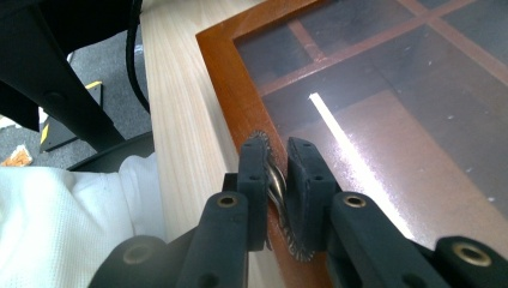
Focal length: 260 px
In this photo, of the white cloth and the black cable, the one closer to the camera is the white cloth.
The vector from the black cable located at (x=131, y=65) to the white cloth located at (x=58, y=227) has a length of 23.1 cm.
